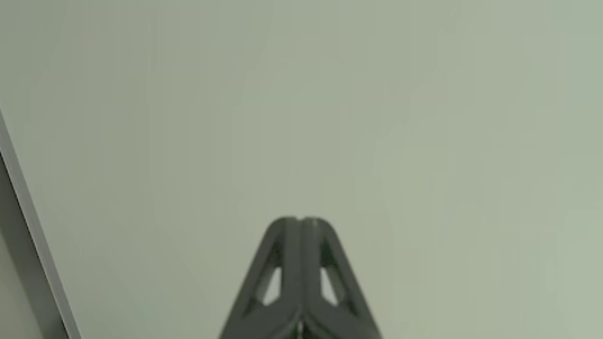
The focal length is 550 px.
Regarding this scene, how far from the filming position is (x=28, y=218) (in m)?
0.710

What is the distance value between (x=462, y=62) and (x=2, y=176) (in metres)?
0.613

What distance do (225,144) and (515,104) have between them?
318 millimetres

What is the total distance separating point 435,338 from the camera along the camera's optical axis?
2.524 ft

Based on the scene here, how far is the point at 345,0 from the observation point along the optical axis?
55.2 centimetres

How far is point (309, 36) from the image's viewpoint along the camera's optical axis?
57.2cm

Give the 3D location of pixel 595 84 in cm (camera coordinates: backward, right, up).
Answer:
(-56.9, 29.6, 8.5)

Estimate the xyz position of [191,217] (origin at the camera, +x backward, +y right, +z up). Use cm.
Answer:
(-69.4, -13.9, -6.0)

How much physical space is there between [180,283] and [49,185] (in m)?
0.213

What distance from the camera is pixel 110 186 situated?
0.677 m

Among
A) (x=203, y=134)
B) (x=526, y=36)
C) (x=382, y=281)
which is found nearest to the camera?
(x=526, y=36)

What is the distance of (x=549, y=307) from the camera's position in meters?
0.722

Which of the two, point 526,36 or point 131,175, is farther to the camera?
point 131,175

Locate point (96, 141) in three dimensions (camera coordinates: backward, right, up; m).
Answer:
(-0.648, -0.242, 0.033)

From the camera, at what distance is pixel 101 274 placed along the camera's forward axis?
2.457 feet

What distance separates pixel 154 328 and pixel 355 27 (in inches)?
20.34

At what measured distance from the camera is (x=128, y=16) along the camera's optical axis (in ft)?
1.877

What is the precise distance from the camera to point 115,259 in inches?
28.95

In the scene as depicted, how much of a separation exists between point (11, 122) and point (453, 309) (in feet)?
1.985

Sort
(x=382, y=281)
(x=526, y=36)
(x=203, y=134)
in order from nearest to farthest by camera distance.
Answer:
(x=526, y=36)
(x=203, y=134)
(x=382, y=281)

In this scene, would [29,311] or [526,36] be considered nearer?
[526,36]

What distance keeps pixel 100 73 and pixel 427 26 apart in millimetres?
348
